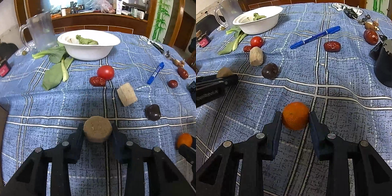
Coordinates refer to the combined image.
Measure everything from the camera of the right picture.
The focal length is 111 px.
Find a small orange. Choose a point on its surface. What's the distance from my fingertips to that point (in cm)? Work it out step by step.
Where the fingertips would meet: pixel (294, 116), depth ≈ 12.9 cm
Small orange: pixel (295, 118), depth ≈ 10.7 cm
Ahead = object depth - fingertip depth = 10.7 - 12.9 = -2.2 cm
Right of the fingertips ≈ 0.0 cm
Down from the fingertips ≈ -0.4 cm
Straight-line distance = √(ahead² + right² + down²) = √((-2.2)² + 0.0² + (-0.4)²) = 2.2 cm
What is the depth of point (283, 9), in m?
0.378
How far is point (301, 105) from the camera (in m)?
0.117
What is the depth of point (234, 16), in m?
0.320
